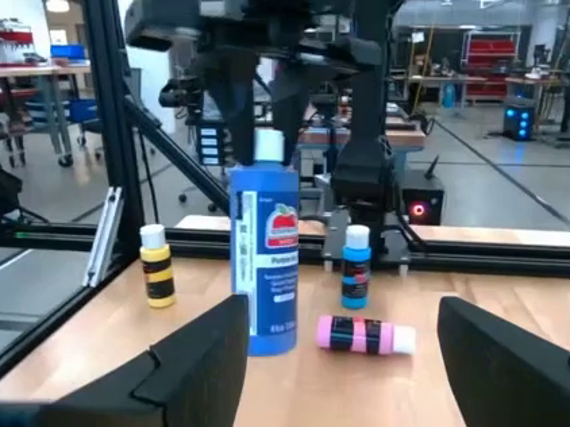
(1) Suppose a depth sensor's output is colored so far things are bright and near things are dark. Which of the blue paint bottle at (265, 183) or the pink bottle at (358, 335) shows up darker?
(1) the pink bottle
(2) the blue paint bottle
Solution: (2) the blue paint bottle
(2) As the camera sees it, on which side, left or right, is the blue paint bottle at (265, 183) free to be touched without a sideways swipe also catching the white cap at (151, 230)?
(1) right
(2) left
Solution: (1) right
(3) If the image is revealed gradually from the bottom up, which of the white cap at (151, 230) or the pink bottle at (358, 335) appears last?
(1) the pink bottle
(2) the white cap
Solution: (2) the white cap
(4) If the items were listed from top to bottom as they appear in the image, would the pink bottle at (358, 335) come after the blue paint bottle at (265, 183)?
(1) yes
(2) no
Solution: (1) yes
(5) To move the white cap at (151, 230) away from the middle of the image, do I slide it left or right?
(1) left
(2) right
Solution: (1) left
(6) In standard pixel coordinates, does the blue paint bottle at (265, 183) have a larger x-coordinate than the pink bottle at (358, 335)?
(1) yes
(2) no
Solution: (2) no
